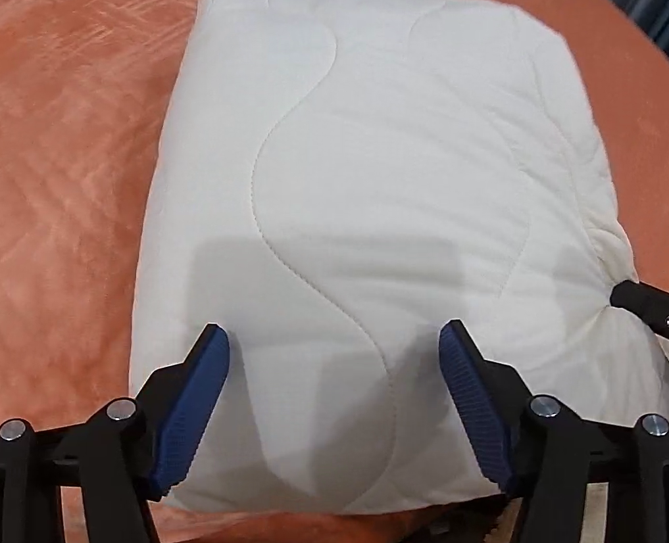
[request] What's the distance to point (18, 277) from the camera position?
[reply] 0.207 metres
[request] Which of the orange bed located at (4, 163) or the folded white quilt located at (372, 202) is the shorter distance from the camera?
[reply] the folded white quilt
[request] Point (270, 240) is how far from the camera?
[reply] 0.137 metres
